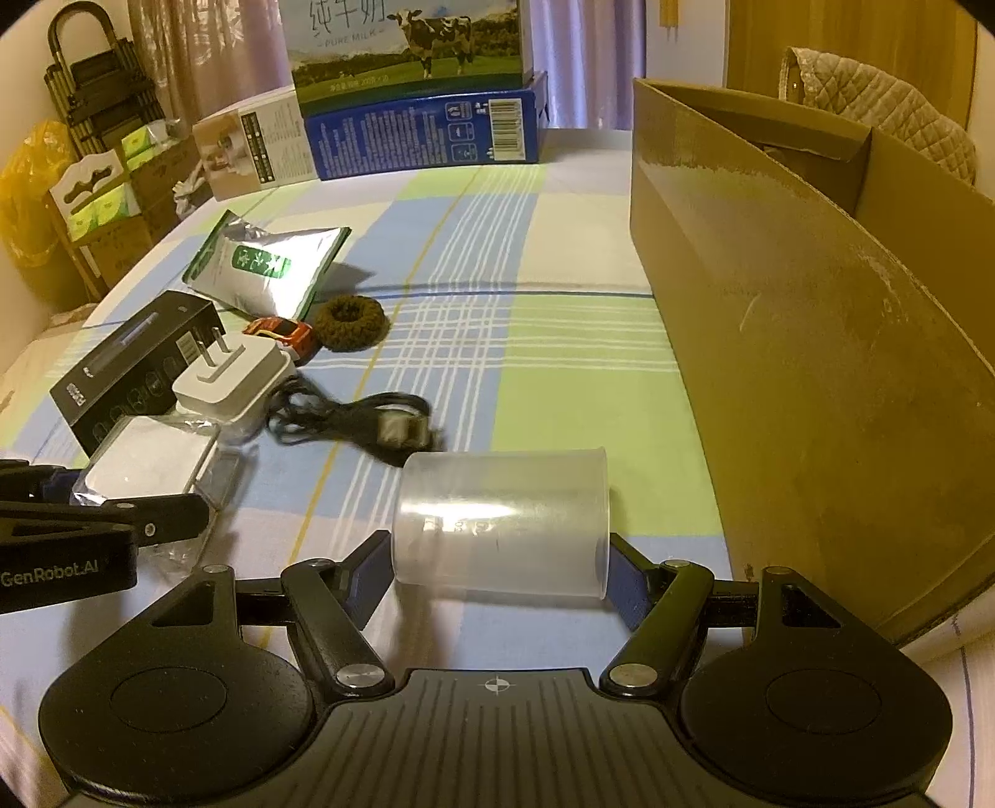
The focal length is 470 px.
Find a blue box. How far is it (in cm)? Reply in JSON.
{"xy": [423, 133], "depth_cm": 44.5}
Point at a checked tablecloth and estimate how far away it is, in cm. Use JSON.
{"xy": [559, 347], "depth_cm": 25.0}
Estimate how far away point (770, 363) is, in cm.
12.0
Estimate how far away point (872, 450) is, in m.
0.07
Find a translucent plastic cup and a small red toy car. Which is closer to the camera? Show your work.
Translucent plastic cup: at (504, 522), depth ≈ 13.0 cm
Small red toy car: at (280, 329), depth ≈ 26.0 cm
Depths: 13.0 < 26.0
Closer: translucent plastic cup
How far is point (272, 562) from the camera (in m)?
0.17
